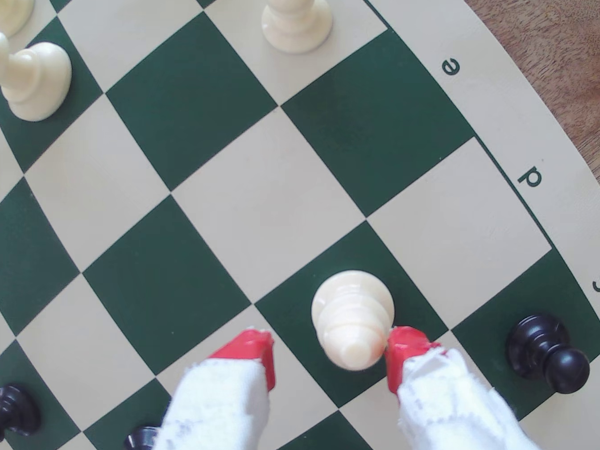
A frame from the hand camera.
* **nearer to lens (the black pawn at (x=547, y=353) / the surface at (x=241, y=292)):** The black pawn at (x=547, y=353).
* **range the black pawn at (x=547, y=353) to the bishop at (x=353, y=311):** 2 inches.
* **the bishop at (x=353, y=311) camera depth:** 5 inches.
